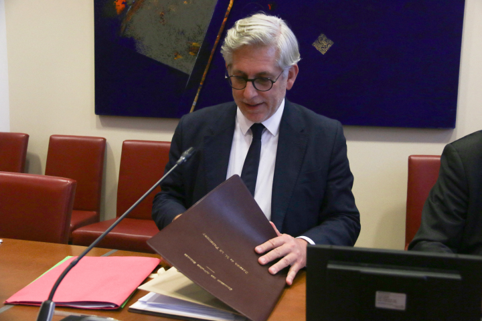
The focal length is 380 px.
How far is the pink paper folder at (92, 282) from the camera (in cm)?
93.7
